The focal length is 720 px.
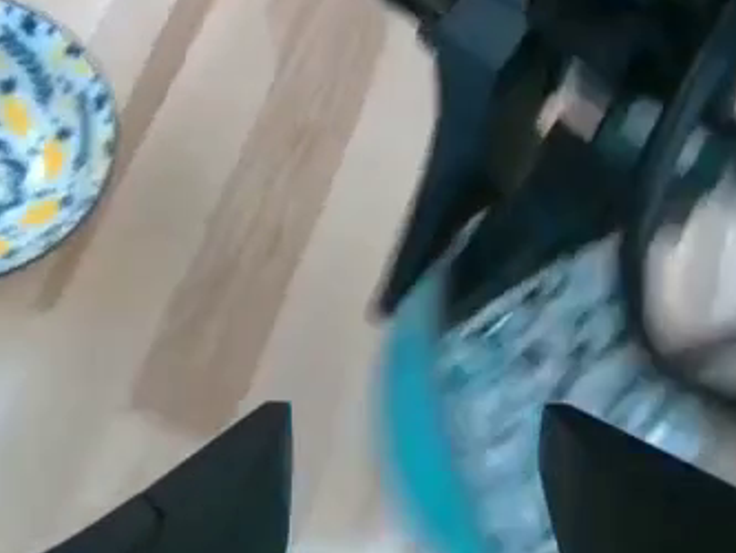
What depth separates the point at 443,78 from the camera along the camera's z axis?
0.183 metres

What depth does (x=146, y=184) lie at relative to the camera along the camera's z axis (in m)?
0.330

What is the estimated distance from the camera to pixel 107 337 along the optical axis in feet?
1.002

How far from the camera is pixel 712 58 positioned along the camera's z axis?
0.526 feet

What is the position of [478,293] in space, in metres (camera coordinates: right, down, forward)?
(0.029, 0.005, 0.193)

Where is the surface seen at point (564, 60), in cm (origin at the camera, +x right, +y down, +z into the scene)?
(4.9, -5.4, 18.4)

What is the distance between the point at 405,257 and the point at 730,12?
94mm

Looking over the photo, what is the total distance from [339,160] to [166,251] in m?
0.097

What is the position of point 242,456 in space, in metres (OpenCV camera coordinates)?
(-0.015, 0.021, 0.083)

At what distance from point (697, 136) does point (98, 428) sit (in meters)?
0.246

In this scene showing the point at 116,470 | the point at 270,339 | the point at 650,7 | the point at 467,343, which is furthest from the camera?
the point at 270,339

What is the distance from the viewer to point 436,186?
191mm

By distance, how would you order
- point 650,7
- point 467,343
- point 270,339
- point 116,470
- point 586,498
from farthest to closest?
point 270,339
point 116,470
point 467,343
point 650,7
point 586,498

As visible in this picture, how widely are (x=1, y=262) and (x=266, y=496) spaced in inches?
9.38

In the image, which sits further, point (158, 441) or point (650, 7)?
point (158, 441)

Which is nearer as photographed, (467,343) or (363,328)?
(467,343)

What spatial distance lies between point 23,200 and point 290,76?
0.143m

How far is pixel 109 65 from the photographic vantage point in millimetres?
342

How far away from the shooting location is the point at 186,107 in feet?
1.136

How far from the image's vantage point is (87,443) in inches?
11.45

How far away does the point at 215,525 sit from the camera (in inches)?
2.62

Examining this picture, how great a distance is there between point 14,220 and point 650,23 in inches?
9.94

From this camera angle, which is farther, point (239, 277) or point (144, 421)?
point (239, 277)
